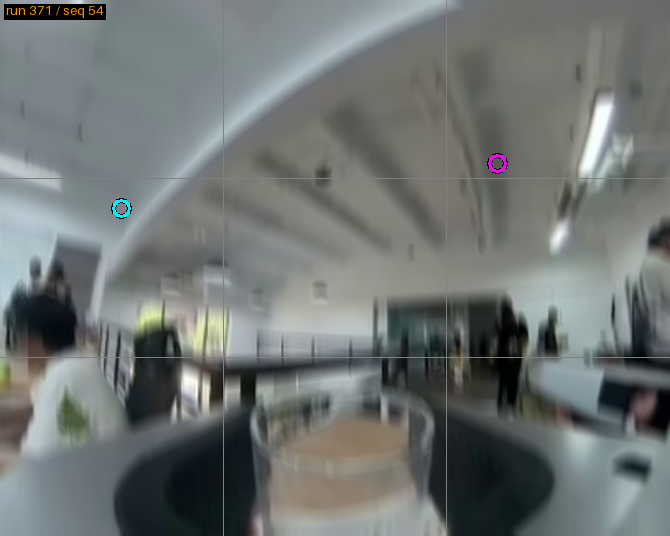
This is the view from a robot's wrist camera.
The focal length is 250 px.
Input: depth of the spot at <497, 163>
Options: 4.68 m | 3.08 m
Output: 3.08 m
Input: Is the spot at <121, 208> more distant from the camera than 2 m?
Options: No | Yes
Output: Yes
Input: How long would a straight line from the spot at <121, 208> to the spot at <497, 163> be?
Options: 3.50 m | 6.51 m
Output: 6.51 m
